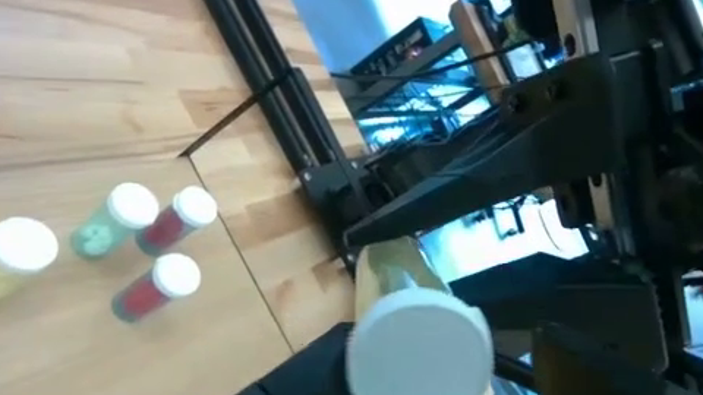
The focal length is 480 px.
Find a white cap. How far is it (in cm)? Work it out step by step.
Location: (421, 353)
Opposite edges: (347, 359), (492, 359)
Apparent size = 492 − 347 = 145 px
True size ≈ 2.7 cm
Depth = focal length × true size / apparent size = 480 × 2.7 / 145 = 8.9 cm
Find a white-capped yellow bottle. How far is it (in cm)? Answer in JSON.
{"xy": [21, 242], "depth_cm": 21.9}
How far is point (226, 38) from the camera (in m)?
0.557
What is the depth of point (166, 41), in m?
0.483
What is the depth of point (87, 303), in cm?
29.1
